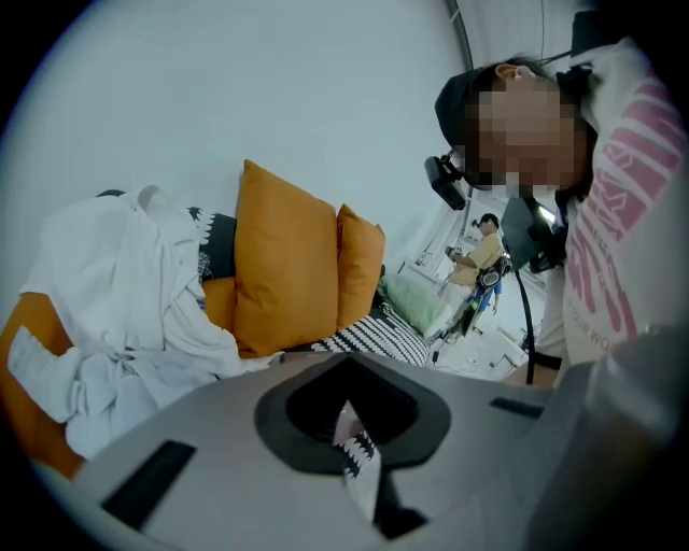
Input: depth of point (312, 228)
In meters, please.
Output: Maybe 0.47 meters.
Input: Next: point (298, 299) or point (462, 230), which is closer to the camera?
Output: The nearer one is point (298, 299).
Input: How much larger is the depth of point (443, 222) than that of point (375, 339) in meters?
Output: Roughly 2.27 meters farther from the camera.
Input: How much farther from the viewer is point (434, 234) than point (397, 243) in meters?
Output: 1.65 meters farther.
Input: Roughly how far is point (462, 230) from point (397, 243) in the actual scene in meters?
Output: Looks like 4.27 meters.
